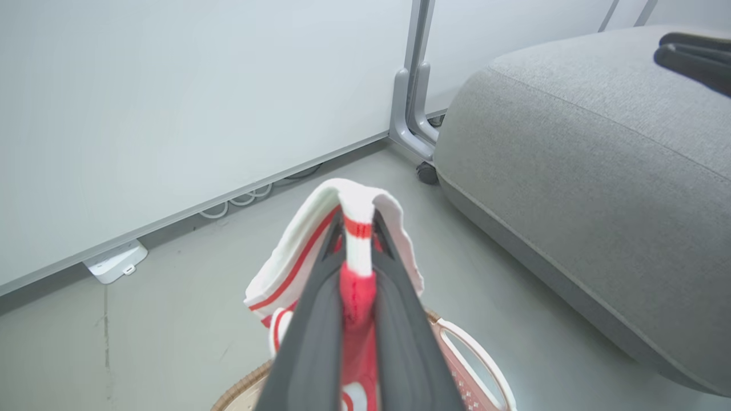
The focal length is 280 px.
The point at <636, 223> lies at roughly 31.6 cm from the camera.
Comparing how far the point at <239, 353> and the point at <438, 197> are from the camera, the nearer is the point at <239, 353>.
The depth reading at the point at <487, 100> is 44.6 cm.
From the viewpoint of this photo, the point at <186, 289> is 51.5 cm away.
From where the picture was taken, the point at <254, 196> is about 67.8 cm away.
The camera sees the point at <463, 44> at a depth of 75.1 cm.
